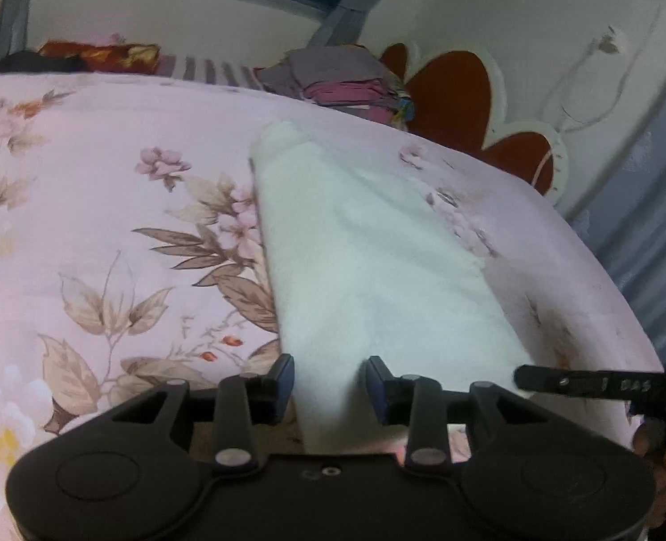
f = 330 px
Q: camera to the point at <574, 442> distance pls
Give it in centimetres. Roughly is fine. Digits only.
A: 5
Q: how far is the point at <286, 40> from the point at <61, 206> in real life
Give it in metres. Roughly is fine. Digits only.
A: 1.78
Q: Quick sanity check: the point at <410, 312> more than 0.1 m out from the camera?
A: Yes
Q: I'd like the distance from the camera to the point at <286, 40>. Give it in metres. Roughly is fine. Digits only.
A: 1.47
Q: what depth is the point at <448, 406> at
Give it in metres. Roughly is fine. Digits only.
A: 0.09
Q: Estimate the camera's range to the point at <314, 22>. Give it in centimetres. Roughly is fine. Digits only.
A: 144
